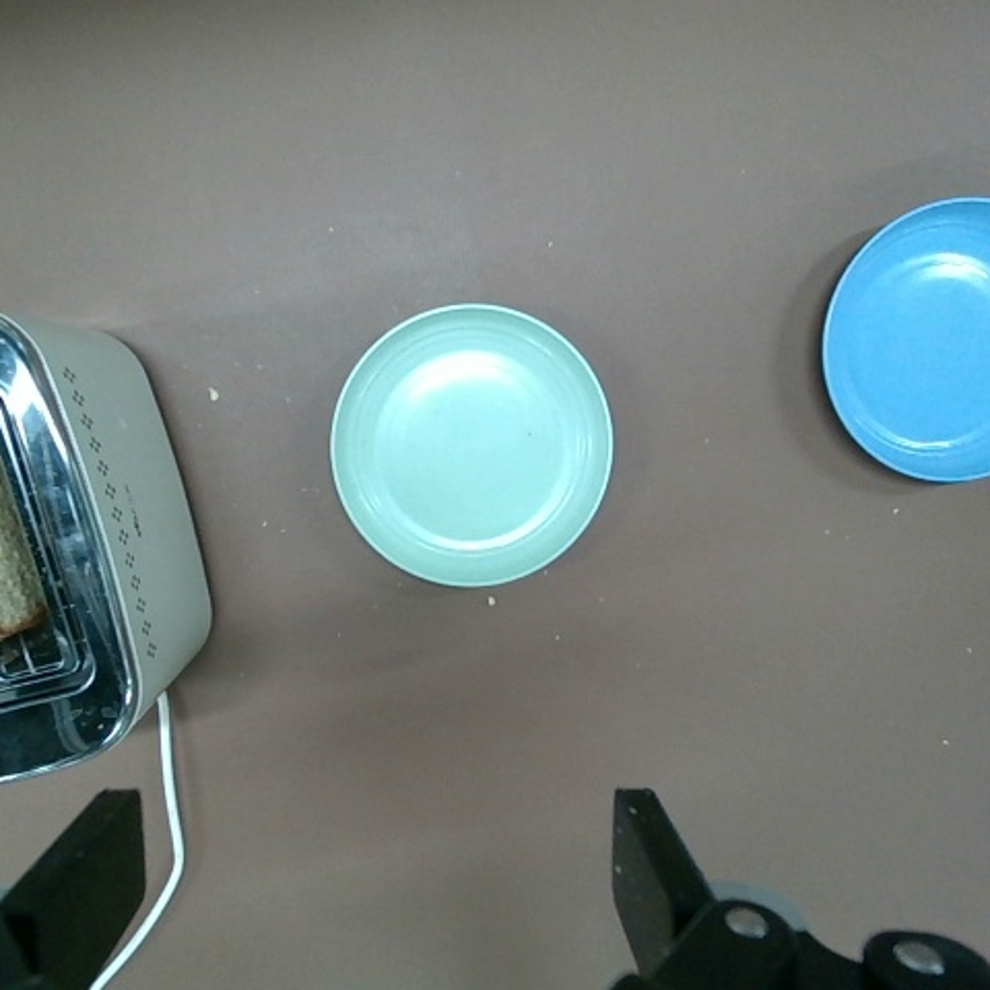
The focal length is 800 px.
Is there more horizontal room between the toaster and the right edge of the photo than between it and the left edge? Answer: yes
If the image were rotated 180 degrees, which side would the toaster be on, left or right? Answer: right
